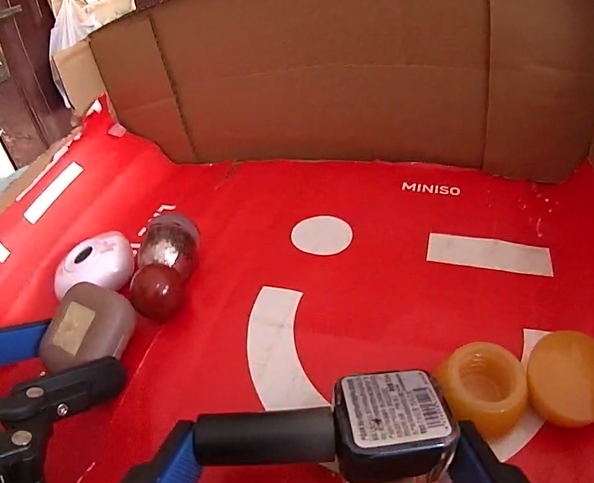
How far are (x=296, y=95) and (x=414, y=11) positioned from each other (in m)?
0.093

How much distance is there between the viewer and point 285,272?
18.9 centimetres

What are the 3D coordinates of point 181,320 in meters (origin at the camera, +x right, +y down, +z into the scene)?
(-0.055, 0.036, 0.176)

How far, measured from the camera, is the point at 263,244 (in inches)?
8.22

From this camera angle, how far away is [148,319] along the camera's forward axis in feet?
0.591

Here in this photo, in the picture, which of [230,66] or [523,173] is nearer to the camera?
[523,173]

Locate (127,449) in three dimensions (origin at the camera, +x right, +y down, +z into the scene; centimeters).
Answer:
(-7.0, 7.9, 12.9)

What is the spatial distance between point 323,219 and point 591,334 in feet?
0.489

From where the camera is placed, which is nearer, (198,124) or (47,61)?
(198,124)

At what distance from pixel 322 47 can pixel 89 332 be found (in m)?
0.197

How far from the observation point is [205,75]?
0.252m

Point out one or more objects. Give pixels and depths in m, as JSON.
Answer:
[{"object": "nail polish bottle", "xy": [390, 427], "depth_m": 0.094}]

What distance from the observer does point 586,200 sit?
0.574 ft

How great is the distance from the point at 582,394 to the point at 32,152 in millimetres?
1066

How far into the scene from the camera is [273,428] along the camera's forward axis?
10.0 centimetres

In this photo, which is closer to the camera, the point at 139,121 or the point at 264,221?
the point at 264,221

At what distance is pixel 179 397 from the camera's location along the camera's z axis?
0.144 meters

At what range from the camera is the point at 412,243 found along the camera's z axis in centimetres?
19.2
